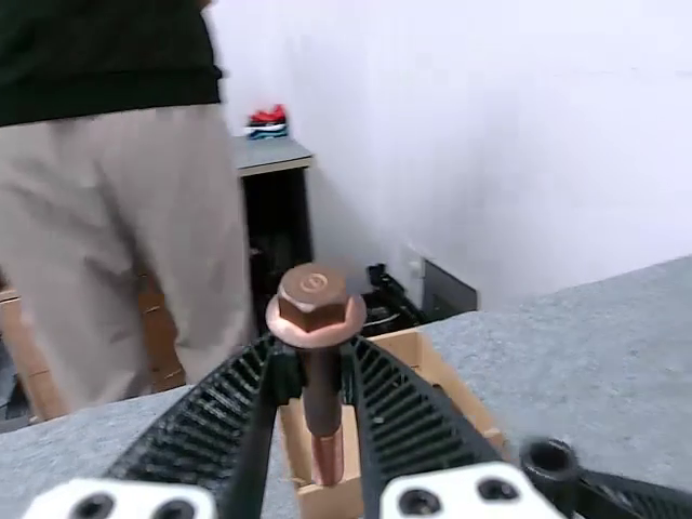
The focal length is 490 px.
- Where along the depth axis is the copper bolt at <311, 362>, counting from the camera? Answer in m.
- 0.121 m, roughly.
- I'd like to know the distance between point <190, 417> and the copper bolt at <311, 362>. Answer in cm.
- About 3.5 cm, straight-line.
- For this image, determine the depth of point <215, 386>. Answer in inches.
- It's about 4.1 in away.
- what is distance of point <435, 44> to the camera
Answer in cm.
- I'd say 120.6 cm.
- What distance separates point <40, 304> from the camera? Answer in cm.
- Maybe 73.2 cm.
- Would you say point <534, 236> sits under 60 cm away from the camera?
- no
